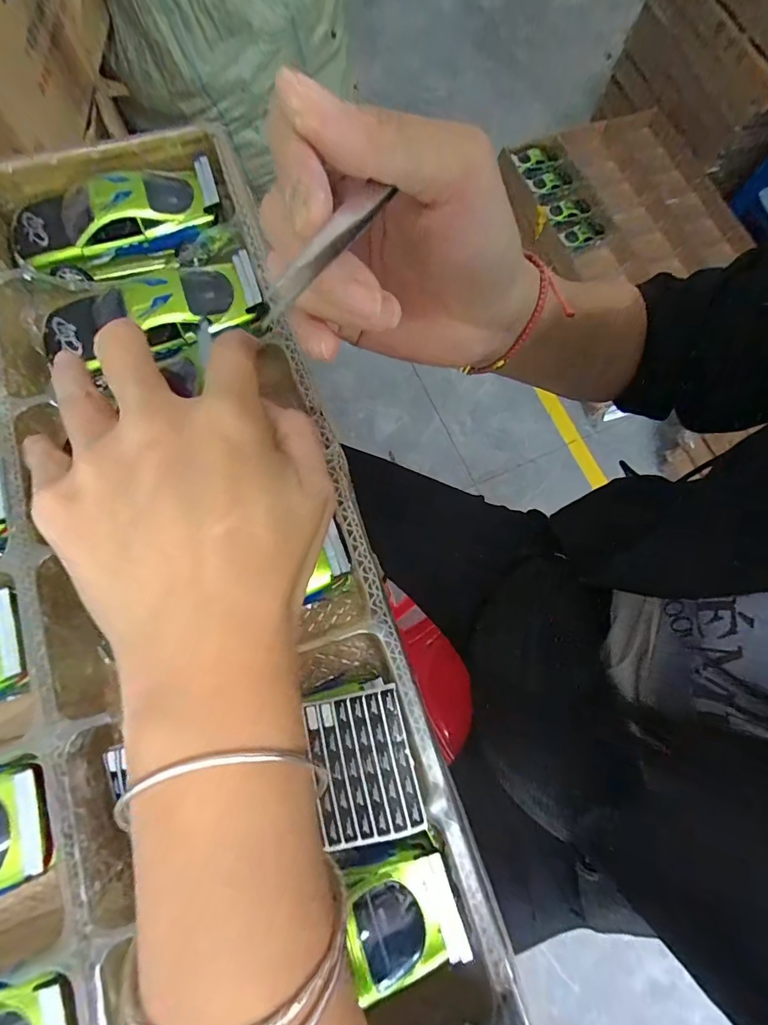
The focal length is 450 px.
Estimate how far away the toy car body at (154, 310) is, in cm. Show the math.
Opposite edges: (42, 343), (260, 289)
Actual size ≈ 13.1 cm
Apparent size = √((260 − 42)² + (343 − 289)²) = 225 px
Distance = focal length × actual size ÷ apparent size = 450 × 13.1 ÷ 225 = 26.2 cm
